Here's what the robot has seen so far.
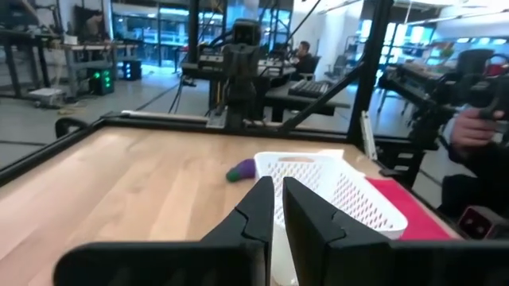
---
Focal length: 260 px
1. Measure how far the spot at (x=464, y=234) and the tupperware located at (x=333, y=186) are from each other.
~0.202 m
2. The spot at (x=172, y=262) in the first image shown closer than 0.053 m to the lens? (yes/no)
yes
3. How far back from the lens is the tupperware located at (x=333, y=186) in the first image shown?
~0.438 m
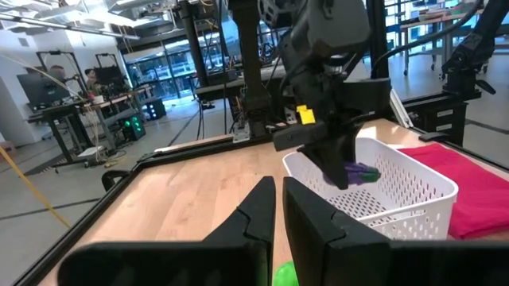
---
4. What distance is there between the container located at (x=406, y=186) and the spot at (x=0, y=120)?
~6.136 m
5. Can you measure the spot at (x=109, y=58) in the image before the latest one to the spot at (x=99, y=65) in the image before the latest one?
~0.194 m
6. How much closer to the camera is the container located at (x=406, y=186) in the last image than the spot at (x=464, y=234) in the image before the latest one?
0.051 m
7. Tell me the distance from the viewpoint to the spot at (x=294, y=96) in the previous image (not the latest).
~1.076 m
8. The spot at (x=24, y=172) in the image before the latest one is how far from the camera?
~0.447 m
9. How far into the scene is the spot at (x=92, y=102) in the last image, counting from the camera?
~3.921 m
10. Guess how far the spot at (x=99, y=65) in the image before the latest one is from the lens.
~4.023 m
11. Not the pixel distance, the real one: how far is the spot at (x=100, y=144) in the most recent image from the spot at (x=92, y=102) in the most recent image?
~0.653 m
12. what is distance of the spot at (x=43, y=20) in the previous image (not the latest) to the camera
~3.571 m
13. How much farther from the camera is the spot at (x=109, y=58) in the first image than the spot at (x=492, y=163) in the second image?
3.717 m
